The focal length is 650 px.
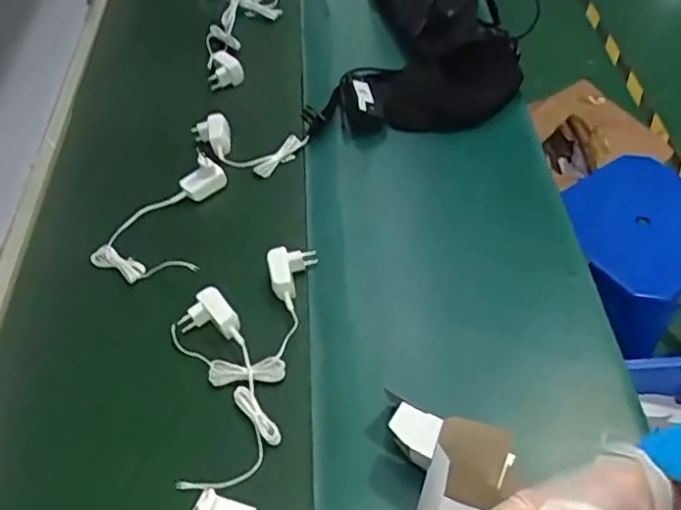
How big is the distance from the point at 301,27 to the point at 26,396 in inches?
33.81

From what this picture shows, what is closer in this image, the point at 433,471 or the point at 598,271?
the point at 433,471

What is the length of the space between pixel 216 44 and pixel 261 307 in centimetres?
66.7

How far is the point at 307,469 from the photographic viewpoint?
676 mm

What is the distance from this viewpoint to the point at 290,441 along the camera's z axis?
695mm

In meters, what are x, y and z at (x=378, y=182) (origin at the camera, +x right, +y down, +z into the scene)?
(0.060, -0.115, 1.026)

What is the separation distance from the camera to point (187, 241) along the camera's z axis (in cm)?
88.7

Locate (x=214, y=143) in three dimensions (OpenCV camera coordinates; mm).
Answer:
(-194, -172, 996)

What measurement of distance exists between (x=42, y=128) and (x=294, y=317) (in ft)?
1.883

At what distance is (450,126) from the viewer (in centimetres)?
100.0

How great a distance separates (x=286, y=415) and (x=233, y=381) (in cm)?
7.4

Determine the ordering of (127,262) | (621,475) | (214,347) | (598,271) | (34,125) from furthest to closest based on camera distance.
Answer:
(598,271) → (34,125) → (127,262) → (214,347) → (621,475)

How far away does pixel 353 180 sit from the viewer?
1.038 m

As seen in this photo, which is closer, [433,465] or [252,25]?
[433,465]

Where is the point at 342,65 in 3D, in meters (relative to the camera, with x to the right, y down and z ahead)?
(0.005, -0.376, 1.279)

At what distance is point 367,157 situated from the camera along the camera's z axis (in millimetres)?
1018

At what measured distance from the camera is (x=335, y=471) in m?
0.673

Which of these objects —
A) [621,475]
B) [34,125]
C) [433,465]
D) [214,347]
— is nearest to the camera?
[621,475]

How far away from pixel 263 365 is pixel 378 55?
756 millimetres

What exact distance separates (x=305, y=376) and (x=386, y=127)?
428mm

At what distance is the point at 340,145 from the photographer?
3.377 ft

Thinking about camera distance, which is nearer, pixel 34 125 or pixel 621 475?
pixel 621 475

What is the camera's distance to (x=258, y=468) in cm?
67.3
